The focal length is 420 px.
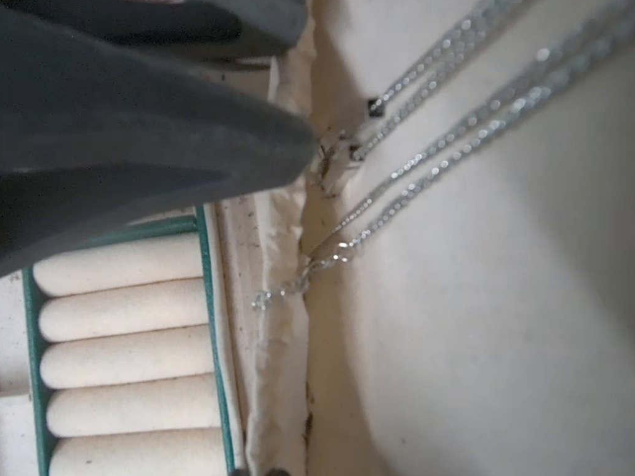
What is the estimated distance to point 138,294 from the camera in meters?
0.170

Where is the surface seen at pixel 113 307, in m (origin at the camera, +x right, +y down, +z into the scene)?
(-0.090, 0.029, 0.171)

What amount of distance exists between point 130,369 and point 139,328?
0.017 metres

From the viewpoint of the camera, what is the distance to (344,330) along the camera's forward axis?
11.6 centimetres

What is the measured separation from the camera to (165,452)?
16.5 centimetres

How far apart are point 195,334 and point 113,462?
0.066 metres

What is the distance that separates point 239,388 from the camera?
131 mm

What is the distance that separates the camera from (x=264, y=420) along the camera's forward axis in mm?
109

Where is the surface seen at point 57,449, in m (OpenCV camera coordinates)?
(-0.118, 0.090, 0.172)

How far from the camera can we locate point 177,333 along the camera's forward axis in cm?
16.7

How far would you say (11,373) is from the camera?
0.179 meters

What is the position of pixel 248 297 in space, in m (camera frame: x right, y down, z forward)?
(-0.023, 0.018, 0.130)

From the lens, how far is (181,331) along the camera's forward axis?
0.549 ft

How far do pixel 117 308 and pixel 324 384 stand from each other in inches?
4.02

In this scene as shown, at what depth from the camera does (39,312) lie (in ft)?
0.566

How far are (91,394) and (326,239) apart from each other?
0.131m
